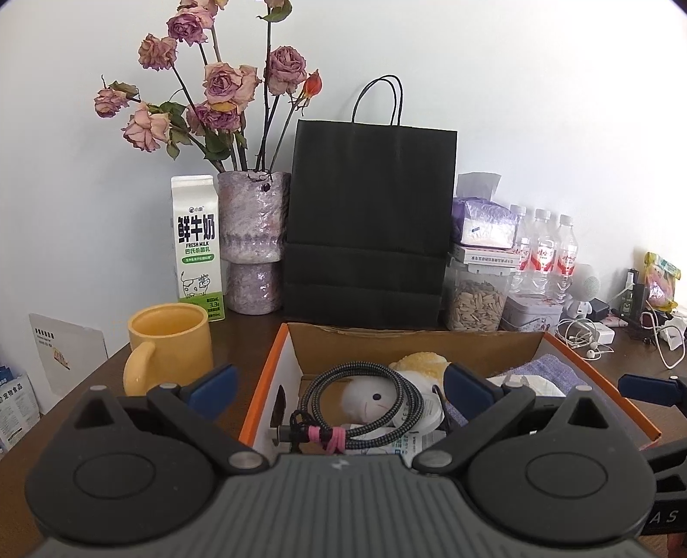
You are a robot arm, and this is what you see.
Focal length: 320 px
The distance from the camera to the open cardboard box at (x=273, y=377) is 0.25 m.
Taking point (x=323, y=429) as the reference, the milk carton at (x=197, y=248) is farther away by 0.26 m.
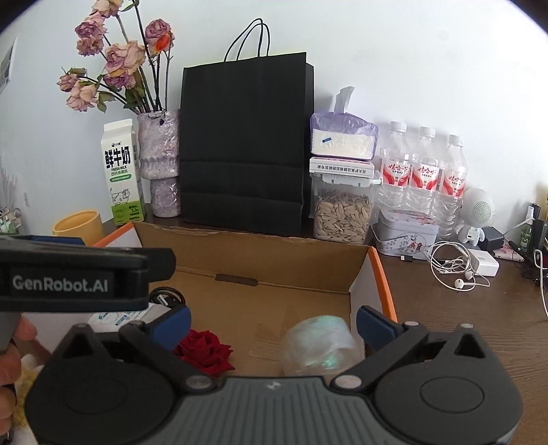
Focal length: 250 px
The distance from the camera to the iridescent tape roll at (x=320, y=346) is 0.17 m.
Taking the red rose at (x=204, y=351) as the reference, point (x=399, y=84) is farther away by 0.19 m.
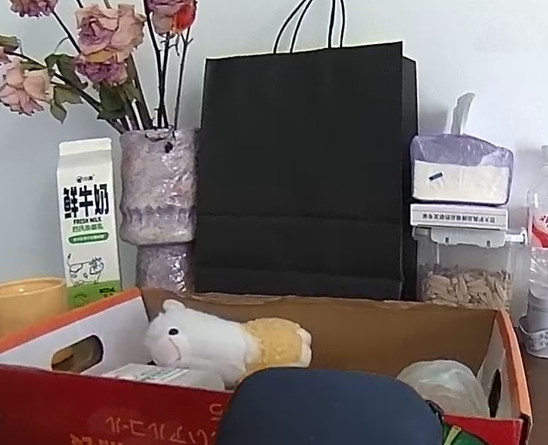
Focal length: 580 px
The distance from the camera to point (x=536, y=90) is 0.65 m.
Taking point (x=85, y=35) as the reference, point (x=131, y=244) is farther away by 0.18 m.
